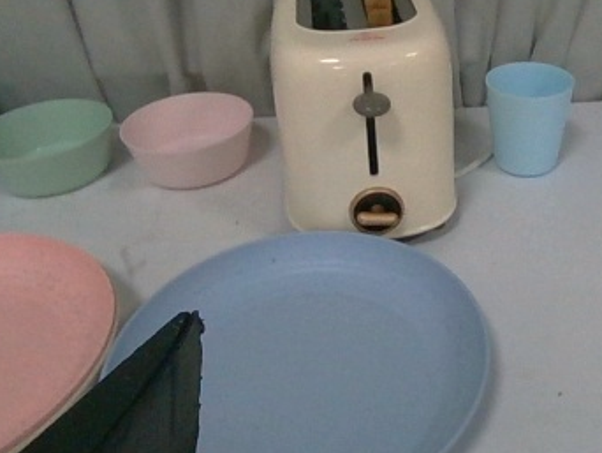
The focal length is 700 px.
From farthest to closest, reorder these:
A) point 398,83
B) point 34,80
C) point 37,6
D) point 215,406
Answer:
point 34,80 → point 37,6 → point 398,83 → point 215,406

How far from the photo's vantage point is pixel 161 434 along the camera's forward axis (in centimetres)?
9.4

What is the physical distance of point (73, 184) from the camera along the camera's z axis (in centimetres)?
66.1

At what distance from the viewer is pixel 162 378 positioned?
9.4 centimetres

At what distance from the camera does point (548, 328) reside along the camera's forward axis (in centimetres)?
45.7

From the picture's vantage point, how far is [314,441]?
1.329 feet

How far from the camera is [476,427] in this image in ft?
1.317

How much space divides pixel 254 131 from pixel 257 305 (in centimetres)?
27.4

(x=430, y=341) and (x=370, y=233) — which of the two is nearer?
(x=430, y=341)

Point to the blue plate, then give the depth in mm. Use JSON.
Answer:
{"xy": [308, 371], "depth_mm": 449}

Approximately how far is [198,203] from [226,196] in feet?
0.081

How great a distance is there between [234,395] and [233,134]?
0.874 feet

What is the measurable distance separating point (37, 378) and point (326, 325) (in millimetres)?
181

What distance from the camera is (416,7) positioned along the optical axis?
0.515 m

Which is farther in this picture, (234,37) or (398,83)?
(234,37)

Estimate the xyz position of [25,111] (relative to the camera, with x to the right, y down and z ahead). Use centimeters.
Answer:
(-26.2, -11.2, 71.0)

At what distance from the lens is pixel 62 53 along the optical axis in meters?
0.705

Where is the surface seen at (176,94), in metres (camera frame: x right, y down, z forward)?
(-0.124, -0.135, 0.728)
